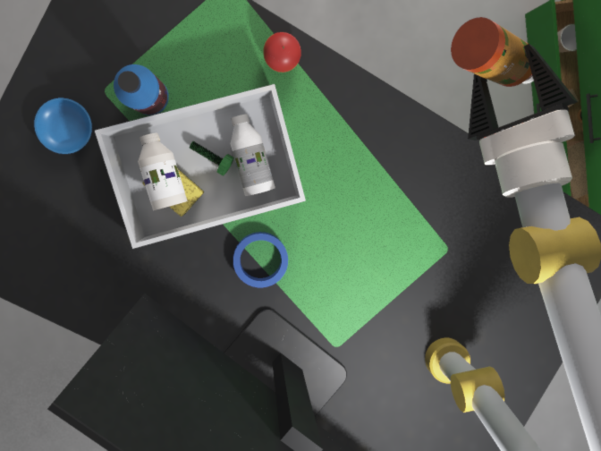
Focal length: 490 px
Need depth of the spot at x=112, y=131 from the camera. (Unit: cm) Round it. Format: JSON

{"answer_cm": 80}

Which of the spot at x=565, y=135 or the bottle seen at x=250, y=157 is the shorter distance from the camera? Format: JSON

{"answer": "spot at x=565, y=135"}

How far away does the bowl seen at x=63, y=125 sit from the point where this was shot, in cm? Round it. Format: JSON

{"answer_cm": 85}

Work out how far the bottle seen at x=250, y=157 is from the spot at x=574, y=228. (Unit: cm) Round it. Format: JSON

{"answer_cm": 51}

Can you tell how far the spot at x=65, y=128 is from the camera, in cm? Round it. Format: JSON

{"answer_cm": 86}

